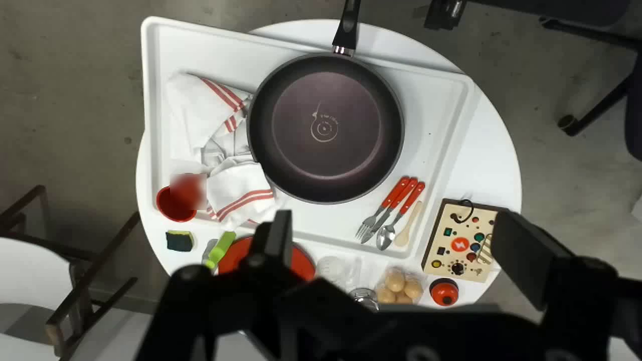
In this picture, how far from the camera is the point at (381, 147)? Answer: 78.5 centimetres
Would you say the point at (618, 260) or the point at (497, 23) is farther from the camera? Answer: the point at (618, 260)
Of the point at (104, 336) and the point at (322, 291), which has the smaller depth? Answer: the point at (322, 291)
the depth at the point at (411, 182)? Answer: 80.5 centimetres
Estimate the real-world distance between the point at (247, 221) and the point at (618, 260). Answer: 175.6 centimetres
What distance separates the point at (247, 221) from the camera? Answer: 87.5 centimetres
